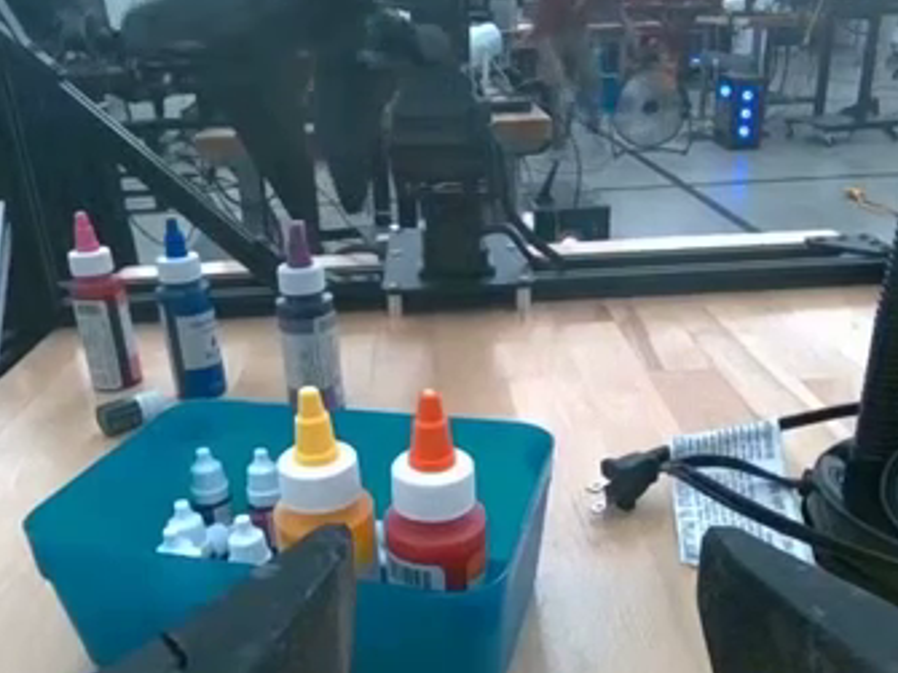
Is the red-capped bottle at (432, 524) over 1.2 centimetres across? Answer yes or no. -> Yes
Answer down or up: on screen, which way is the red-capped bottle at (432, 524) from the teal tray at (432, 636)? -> Up
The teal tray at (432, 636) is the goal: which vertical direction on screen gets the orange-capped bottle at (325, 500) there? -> Down
